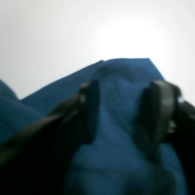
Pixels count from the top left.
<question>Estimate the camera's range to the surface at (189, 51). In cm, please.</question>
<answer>I'd estimate 11.6 cm.</answer>
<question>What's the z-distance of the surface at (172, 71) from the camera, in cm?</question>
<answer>11.6 cm from the camera.</answer>
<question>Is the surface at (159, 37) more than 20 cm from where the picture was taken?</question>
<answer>No</answer>
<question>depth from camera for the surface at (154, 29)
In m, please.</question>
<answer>Somewhere near 0.120 m.</answer>
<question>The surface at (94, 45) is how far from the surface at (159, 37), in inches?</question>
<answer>2.2 in or so.</answer>
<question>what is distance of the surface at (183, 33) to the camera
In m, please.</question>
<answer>I'd say 0.118 m.</answer>
